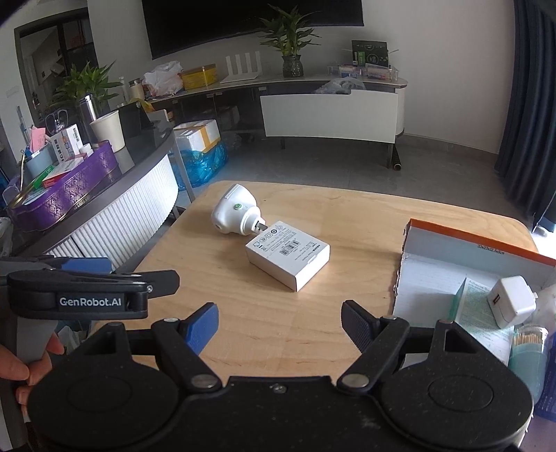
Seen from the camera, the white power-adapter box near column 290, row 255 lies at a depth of 27cm.
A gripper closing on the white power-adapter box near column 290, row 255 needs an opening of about 8cm.
